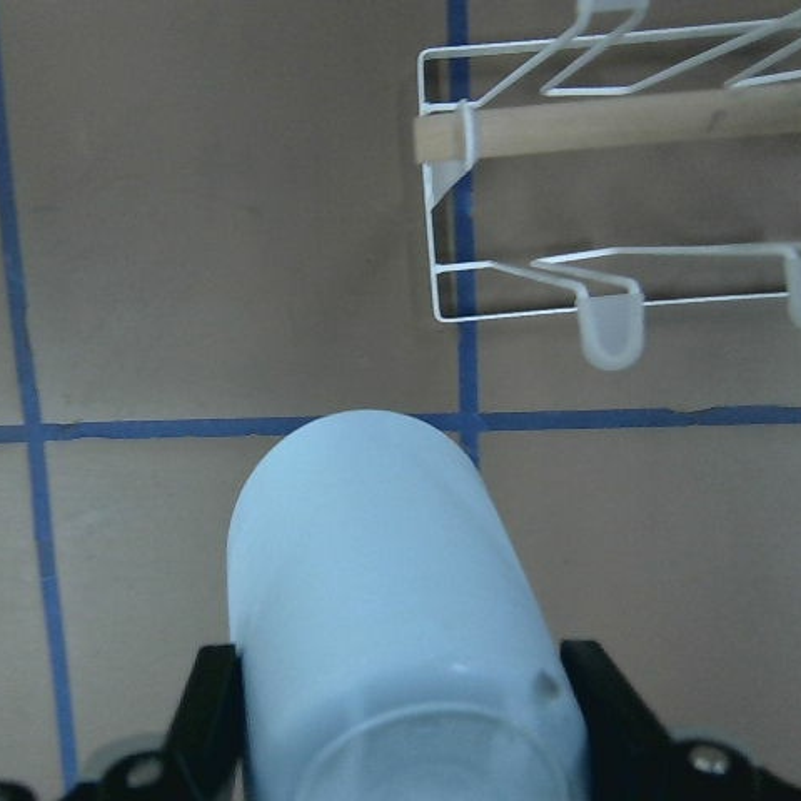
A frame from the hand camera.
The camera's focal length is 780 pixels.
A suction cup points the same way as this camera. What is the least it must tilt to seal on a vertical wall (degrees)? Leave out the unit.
81
